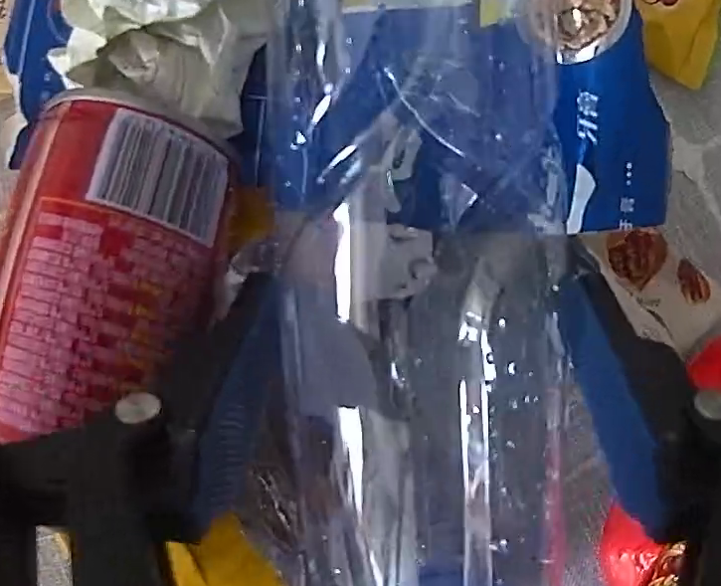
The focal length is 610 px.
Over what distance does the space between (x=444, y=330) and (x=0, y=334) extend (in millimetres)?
81

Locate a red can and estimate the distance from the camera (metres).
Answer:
(102,266), 0.106 metres

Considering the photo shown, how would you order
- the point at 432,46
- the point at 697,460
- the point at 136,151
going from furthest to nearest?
1. the point at 136,151
2. the point at 432,46
3. the point at 697,460

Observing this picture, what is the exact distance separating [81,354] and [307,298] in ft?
0.140

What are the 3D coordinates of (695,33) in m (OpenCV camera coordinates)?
(0.122, -0.089, 0.183)

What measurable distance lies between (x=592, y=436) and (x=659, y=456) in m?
0.112

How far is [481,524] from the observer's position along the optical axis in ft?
0.339

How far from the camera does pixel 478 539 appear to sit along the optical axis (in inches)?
4.08

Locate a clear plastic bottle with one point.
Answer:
(411, 67)

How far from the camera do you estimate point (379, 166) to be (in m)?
0.096

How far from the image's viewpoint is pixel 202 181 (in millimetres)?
118

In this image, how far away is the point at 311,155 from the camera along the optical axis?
99 mm

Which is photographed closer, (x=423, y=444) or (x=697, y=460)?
(x=697, y=460)

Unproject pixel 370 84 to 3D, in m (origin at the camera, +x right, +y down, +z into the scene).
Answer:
(0.001, -0.033, 0.093)

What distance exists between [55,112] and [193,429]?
0.073 meters

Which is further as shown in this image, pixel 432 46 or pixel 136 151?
pixel 136 151

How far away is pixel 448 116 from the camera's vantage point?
0.094 meters

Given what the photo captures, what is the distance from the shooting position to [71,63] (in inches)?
4.60

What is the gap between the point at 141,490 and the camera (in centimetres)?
7.2
